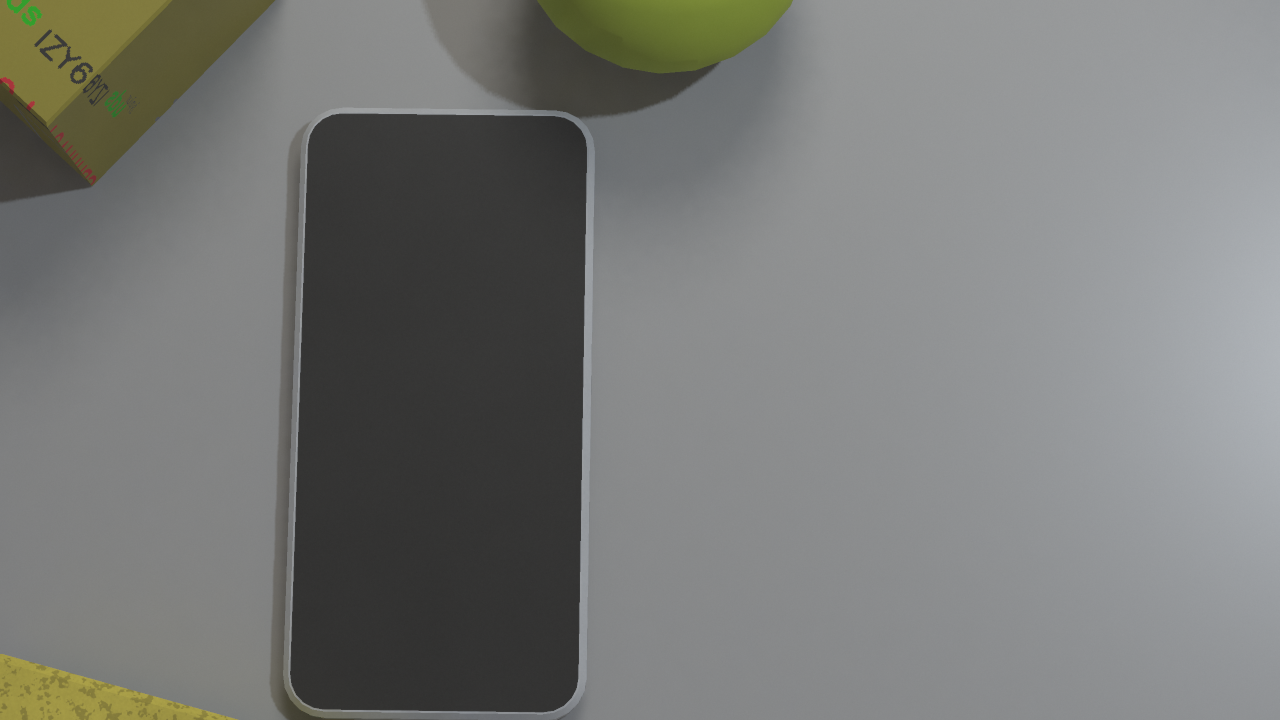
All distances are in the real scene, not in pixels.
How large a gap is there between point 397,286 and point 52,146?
0.098 metres

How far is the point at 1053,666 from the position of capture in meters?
0.763

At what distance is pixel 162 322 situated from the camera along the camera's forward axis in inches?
30.65

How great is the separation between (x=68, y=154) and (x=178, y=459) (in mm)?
85

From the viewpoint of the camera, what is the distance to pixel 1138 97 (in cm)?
79.0

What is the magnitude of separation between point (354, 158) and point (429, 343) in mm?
54

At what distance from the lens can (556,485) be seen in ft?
2.502

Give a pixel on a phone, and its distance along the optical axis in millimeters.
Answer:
[441,416], 766 millimeters

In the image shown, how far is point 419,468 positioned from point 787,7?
0.498ft

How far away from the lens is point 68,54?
0.726 meters

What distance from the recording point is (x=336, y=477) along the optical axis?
30.04 inches

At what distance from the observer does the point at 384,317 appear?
770 millimetres

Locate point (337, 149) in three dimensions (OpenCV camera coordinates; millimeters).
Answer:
(-80, -55, 778)

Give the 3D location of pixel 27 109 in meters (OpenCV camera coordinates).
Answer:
(-0.150, -0.061, 0.726)

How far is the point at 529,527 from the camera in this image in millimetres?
761
